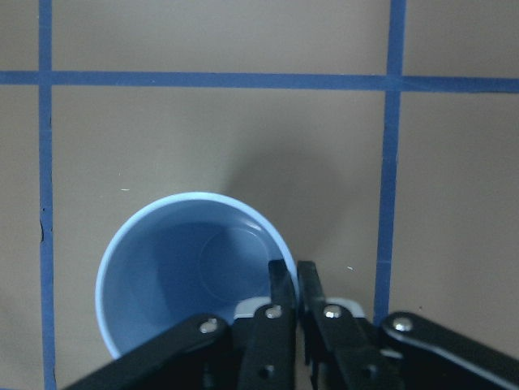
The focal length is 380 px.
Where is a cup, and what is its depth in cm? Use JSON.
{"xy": [193, 253], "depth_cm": 22.7}
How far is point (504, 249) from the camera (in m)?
0.244
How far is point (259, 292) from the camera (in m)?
0.129
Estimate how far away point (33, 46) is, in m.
0.264
